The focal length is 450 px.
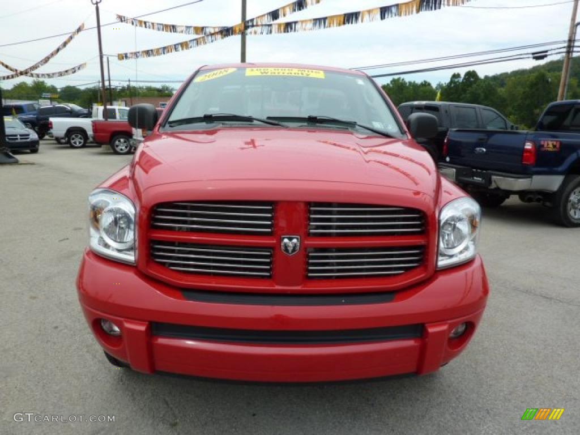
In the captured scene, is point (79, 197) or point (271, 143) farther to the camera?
point (79, 197)

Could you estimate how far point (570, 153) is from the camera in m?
6.51

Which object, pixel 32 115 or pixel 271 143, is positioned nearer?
pixel 271 143

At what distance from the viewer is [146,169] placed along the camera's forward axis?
2.11 m

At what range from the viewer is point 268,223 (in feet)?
6.01

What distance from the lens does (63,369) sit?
103 inches

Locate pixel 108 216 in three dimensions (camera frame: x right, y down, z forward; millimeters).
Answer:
(-811, -6, 2016)

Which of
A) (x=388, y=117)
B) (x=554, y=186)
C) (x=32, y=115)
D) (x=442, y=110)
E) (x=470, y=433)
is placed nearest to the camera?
(x=470, y=433)

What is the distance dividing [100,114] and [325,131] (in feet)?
67.4

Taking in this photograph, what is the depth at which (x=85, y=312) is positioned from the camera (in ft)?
6.59

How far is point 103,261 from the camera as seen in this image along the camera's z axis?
78.1 inches

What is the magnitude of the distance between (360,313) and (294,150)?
0.85 meters

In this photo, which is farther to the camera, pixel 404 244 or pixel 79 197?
pixel 79 197

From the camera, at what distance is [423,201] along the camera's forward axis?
1.93m

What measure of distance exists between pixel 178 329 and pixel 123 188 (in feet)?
2.36

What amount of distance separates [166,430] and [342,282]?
1.11 meters

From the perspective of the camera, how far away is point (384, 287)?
6.27ft

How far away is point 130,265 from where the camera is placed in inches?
76.2

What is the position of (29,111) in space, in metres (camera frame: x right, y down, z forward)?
(-15.40, -6.25, 26.70)

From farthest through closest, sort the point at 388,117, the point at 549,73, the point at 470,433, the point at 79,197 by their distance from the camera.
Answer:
the point at 549,73 > the point at 79,197 > the point at 388,117 > the point at 470,433

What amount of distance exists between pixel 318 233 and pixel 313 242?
0.05 meters

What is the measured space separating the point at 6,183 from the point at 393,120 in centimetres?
961

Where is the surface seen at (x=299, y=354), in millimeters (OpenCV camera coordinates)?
(37, 539, 1778)
